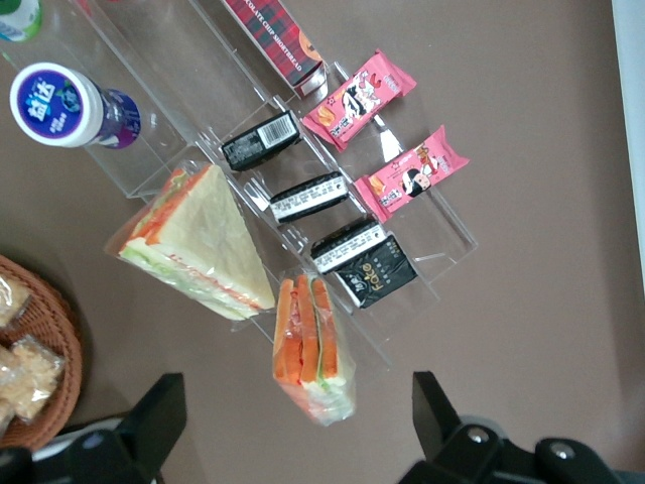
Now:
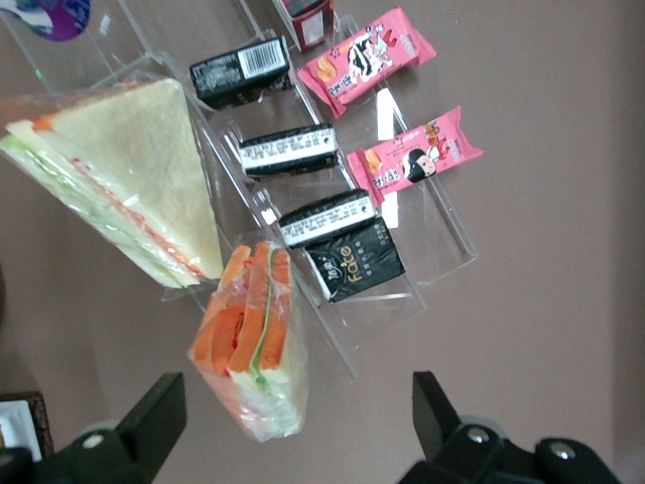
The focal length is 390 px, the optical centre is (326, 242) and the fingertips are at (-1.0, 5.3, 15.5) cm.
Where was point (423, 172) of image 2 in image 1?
[420, 187]
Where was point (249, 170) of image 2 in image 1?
[281, 219]
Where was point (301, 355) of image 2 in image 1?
[350, 362]
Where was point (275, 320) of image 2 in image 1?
[326, 339]
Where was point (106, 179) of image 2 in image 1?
[193, 263]
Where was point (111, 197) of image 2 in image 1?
[196, 273]
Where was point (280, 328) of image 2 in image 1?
[331, 345]
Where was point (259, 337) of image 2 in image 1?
[318, 355]
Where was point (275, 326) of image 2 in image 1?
[327, 344]
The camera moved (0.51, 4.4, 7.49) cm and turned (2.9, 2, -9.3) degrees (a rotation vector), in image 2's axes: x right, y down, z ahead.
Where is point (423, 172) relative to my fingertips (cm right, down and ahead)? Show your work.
In image 1: (420, 187)
Lens distortion: small
Without the rotation = (420, 187) rotated by (-2.9, -2, 9.3) degrees = (411, 222)
Disparity in y = 222 − 172 = 50 px
Pixels from centre = 222 − 242 = -20 px
Depth = (focal length × move down − pixels from centre × move ahead) ÷ disparity = (390 × 4.4 − (-20) × 7.49) ÷ 50 = (1716 − (-149.8)) ÷ 50 = 1865.8 ÷ 50 = 37.3 cm
Right of the camera = (x − centre x) × depth ÷ focal length = (423 − 326) × 37.3 ÷ 390 = 9.3 cm
Down from the camera = (y − centre y) × depth ÷ focal length = (172 − 242) × 37.3 ÷ 390 = -6.7 cm
From the fingertips = (right, down, depth) − fingertips = (9.3, -6.7, 37.3) − (-1.0, 5.3, 15.5) = (10.3, -12.0, 21.8) cm
Between the fingers? no
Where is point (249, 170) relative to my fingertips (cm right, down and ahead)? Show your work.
In image 1: (281, 219)
Lens distortion: small
Without the rotation = (281, 219) rotated by (-2.9, -2, 9.3) degrees = (270, 231)
Disparity in y = 231 − 170 = 61 px
Pixels from centre = 231 − 242 = -11 px
Depth = (focal length × move down − pixels from centre × move ahead) ÷ disparity = (390 × 4.4 − (-11) × 7.49) ÷ 61 = (1716 − (-82.39)) ÷ 61 = 1798.39 ÷ 61 = 29.5 cm
Right of the camera = (x − centre x) × depth ÷ focal length = (249 − 326) × 29.5 ÷ 390 = -5.8 cm
Down from the camera = (y − centre y) × depth ÷ focal length = (170 − 242) × 29.5 ÷ 390 = -5.4 cm
From the fingertips = (right, down, depth) − fingertips = (-5.8, -5.4, 29.5) − (-1.0, 5.3, 15.5) = (-4.8, -10.7, 14.0) cm
Between the fingers? no
